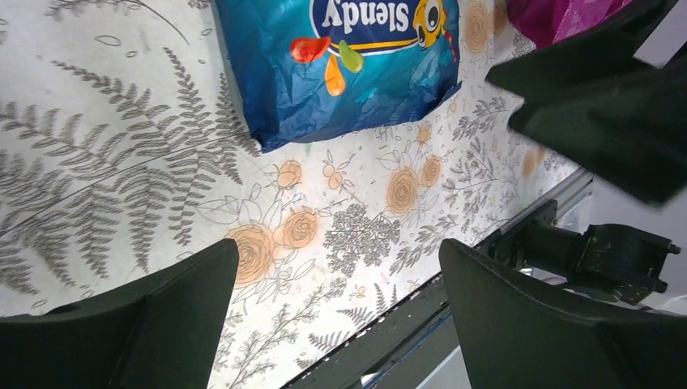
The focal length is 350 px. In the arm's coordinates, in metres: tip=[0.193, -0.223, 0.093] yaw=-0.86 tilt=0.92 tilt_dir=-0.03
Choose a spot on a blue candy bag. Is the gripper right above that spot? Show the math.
Blue candy bag: pixel (344, 64)
Where the gripper would land: (250, 204)
Gap right in the image ≈ 0.040 m
Gap up in the image ≈ 0.078 m
Image right, in the arm's axes = (cos(yaw), sin(yaw)) = (cos(-0.86), sin(-0.86)) = (0.652, -0.758)
Image up, in the arm's axes = (-sin(yaw), cos(yaw)) = (0.758, 0.652)
Move = gap right · image right + gap up · image up = 0.040 · (0.652, -0.758) + 0.078 · (0.758, 0.652) = (0.085, 0.021) m
Goal = tip + move = (0.193, -0.223) + (0.085, 0.021) = (0.278, -0.202) m
Distance to move = √(0.085² + 0.021²) = 0.088 m
Lined up (within 0.02 m)? 0.088 ≥ 0.02, so no
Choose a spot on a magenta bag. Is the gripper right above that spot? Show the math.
Magenta bag: pixel (547, 20)
Where the gripper would land: (250, 204)
Gap right in the image ≈ 0.269 m
Gap up in the image ≈ 0.134 m
Image right, in the arm's axes = (cos(yaw), sin(yaw)) = (cos(-0.86), sin(-0.86)) = (0.652, -0.758)
Image up, in the arm's axes = (-sin(yaw), cos(yaw)) = (0.758, 0.652)
Move = gap right · image right + gap up · image up = 0.269 · (0.652, -0.758) + 0.134 · (0.758, 0.652) = (0.277, -0.117) m
Goal = tip + move = (0.193, -0.223) + (0.277, -0.117) = (0.470, -0.340) m
Distance to move = √(0.277² + (-0.117)²) = 0.301 m
Lined up (within 0.02 m)? 0.301 ≥ 0.02, so no
